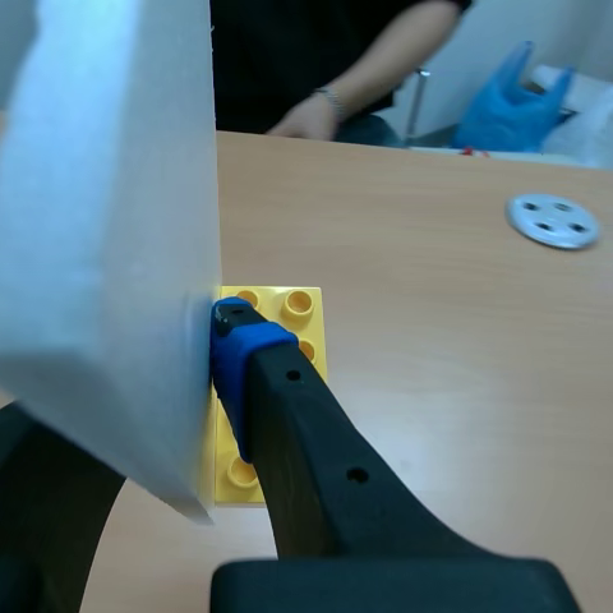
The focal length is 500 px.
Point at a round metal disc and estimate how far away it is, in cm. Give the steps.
Position in the image: (553, 220)
Opposite edges: (507, 209), (599, 232)
Apparent size = √((599 − 507)² + (232 − 209)²) = 95 px
Physical size ≈ 8.0 cm
Distance = focal length × physical size ÷ apparent size = 500 × 8.0 ÷ 95 = 42.1 cm
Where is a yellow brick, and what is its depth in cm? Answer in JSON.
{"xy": [310, 327], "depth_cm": 15.7}
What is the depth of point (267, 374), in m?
0.091
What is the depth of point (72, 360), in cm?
4.2
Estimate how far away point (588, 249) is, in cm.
43.2
